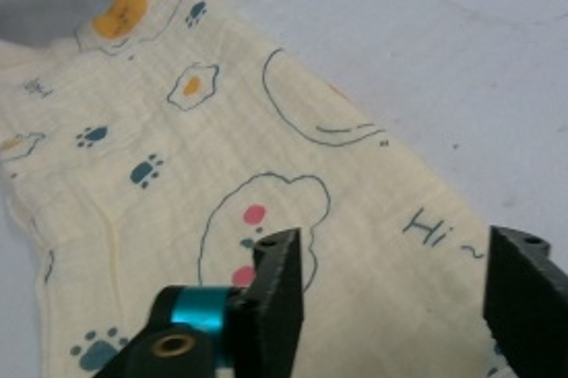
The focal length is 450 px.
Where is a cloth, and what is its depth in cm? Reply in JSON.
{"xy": [182, 147], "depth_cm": 19.7}
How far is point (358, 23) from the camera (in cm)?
22.0
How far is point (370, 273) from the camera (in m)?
0.144
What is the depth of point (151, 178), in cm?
19.0
